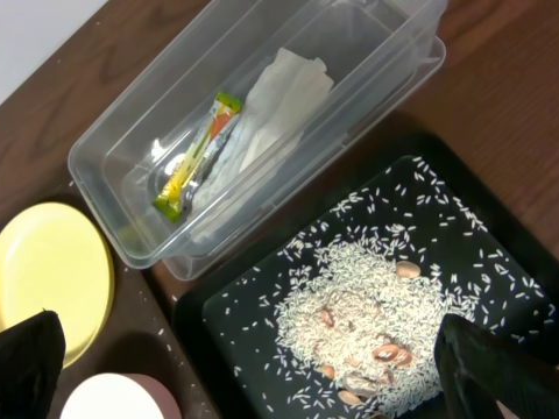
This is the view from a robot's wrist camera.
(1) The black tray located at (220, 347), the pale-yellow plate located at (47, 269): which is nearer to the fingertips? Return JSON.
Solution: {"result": "black tray"}
